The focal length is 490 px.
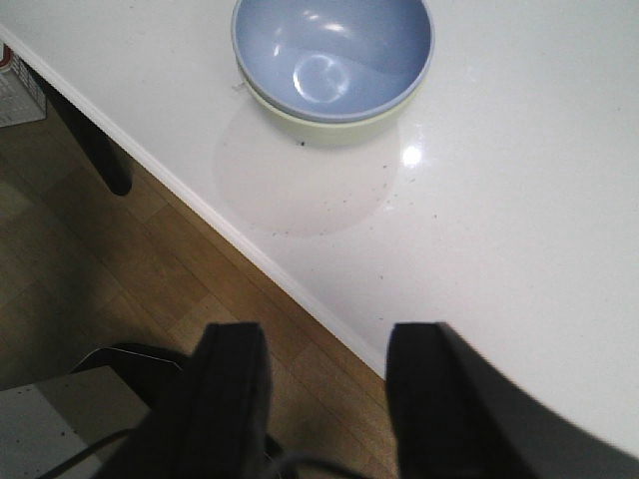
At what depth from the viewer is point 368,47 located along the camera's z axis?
380 millimetres

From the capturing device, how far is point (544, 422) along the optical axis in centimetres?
7.6

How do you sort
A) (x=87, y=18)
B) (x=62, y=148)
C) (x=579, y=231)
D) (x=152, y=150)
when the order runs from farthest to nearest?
1. (x=62, y=148)
2. (x=87, y=18)
3. (x=152, y=150)
4. (x=579, y=231)

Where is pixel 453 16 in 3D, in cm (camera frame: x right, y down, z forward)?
(12.0, -18.5, 43.3)

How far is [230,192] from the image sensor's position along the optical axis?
0.360 m

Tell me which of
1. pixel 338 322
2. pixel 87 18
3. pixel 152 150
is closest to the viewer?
pixel 338 322

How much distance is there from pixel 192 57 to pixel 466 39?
0.232 meters

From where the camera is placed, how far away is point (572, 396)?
0.306 meters

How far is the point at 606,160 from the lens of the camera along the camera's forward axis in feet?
1.226

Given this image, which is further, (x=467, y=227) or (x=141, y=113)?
(x=141, y=113)

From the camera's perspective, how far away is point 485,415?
0.264ft

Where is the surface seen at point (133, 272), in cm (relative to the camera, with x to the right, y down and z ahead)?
(-43.8, 10.8, 118.4)

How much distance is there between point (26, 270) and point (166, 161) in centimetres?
101.4

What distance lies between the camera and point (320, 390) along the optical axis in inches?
42.33

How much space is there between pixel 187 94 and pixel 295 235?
15.1 cm

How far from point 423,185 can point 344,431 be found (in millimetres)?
821

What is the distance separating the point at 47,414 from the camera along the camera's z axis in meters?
0.639

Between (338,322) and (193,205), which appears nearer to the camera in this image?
(338,322)

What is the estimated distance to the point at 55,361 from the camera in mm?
1097

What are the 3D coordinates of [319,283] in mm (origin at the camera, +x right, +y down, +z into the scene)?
(2, 38, 333)

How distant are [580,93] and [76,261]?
1.140 m

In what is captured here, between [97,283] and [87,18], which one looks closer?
[87,18]

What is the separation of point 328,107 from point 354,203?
76 mm
